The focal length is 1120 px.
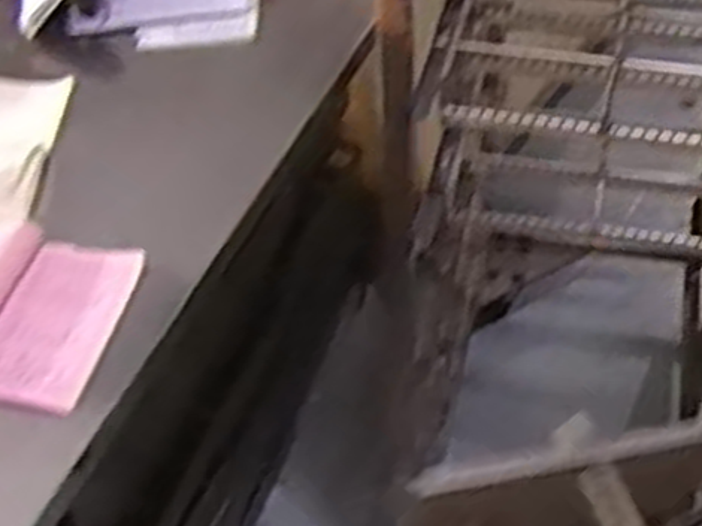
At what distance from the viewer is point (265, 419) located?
1737mm

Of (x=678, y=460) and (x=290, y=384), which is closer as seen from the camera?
(x=678, y=460)

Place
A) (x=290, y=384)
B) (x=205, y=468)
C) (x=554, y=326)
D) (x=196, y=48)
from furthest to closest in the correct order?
(x=554, y=326) > (x=290, y=384) > (x=205, y=468) > (x=196, y=48)

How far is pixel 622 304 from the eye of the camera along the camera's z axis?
1.98 m

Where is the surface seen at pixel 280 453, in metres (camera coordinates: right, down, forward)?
(-0.114, 0.306, 1.796)

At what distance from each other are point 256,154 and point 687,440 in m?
1.01

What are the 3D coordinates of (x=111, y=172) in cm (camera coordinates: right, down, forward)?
(-28.3, -10.7, 131.4)

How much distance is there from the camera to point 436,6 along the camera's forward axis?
3.469 feet

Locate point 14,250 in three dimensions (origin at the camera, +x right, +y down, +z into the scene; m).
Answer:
(-0.304, -0.011, 1.003)

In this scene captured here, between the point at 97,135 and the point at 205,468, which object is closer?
the point at 97,135

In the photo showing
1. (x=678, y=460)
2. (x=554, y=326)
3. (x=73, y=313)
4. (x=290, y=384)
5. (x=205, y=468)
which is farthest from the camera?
(x=554, y=326)

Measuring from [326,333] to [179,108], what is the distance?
0.82 metres

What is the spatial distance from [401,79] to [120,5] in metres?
0.45

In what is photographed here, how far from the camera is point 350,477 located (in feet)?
5.73

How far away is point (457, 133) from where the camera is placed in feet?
3.77

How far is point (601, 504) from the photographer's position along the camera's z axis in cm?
40.1

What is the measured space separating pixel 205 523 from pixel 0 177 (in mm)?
618

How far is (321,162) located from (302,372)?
42.6 centimetres

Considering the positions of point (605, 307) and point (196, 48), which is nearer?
point (196, 48)

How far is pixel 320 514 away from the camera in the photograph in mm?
1759

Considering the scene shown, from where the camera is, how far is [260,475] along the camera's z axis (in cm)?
176.1

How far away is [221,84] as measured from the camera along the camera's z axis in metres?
1.29

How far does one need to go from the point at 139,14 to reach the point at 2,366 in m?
0.51
